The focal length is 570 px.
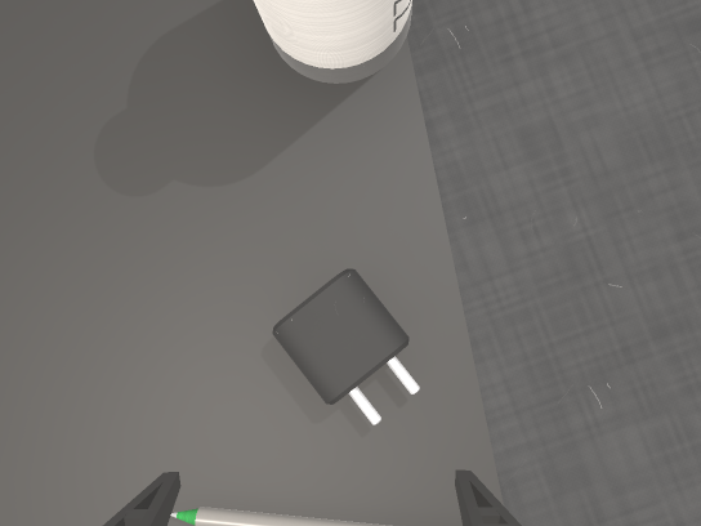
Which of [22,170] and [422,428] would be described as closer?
[422,428]

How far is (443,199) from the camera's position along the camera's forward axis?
0.785 ft

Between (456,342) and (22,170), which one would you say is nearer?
(456,342)

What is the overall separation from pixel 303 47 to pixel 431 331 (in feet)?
0.400

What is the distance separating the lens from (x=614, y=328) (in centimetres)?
22.9

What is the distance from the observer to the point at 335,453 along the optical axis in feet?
0.757

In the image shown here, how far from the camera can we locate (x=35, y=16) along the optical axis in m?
0.259

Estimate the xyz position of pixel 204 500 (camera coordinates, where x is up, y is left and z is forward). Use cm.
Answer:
(-9.8, 6.0, 23.3)

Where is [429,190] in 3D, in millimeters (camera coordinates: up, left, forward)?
(30, -33, 238)

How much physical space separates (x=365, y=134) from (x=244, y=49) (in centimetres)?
6.6

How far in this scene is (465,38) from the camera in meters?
0.245

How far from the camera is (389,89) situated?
0.797 ft

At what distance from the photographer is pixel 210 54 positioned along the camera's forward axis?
25.1cm

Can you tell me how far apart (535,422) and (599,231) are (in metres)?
0.083

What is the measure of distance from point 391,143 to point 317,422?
0.395 ft

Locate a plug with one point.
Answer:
(344,340)

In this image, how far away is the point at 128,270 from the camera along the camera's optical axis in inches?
9.64
